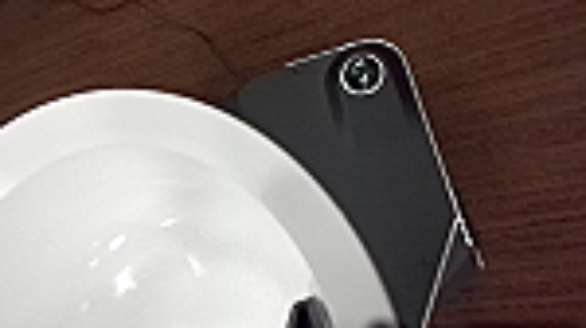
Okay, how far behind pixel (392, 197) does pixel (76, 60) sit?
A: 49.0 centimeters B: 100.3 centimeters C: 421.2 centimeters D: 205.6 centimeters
A
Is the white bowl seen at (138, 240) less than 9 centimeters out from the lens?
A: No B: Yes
A
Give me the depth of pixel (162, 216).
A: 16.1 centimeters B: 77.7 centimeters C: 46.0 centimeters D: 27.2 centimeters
A
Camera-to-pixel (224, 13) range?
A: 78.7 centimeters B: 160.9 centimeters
A
